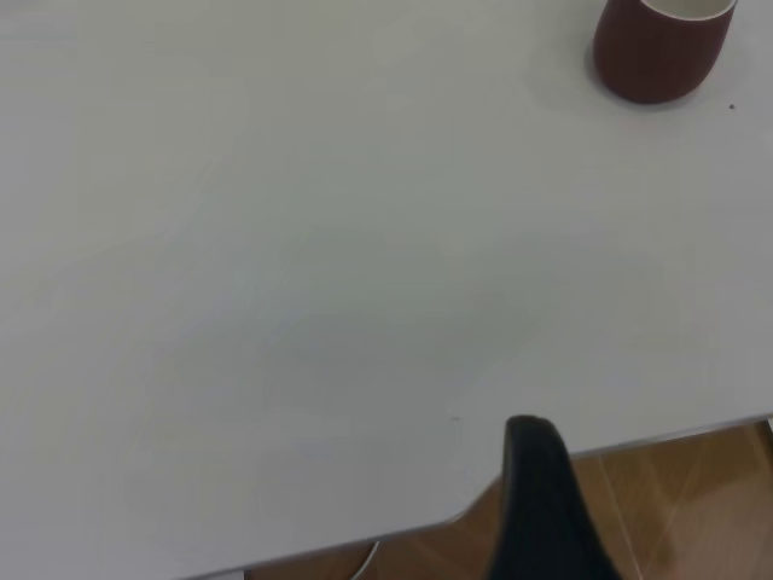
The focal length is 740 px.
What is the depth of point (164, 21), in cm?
63.5
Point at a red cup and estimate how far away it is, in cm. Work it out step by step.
Position in the image: (663, 47)
Endpoints: (593, 52), (719, 52)
Apparent span = 719 - 593 = 126 px
Actual span ~ 9.4 cm
Distance = focal length * actual span / apparent span = 740 * 9.4 / 126 = 55.2 cm
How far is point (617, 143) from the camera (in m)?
0.583
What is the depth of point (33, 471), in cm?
47.1
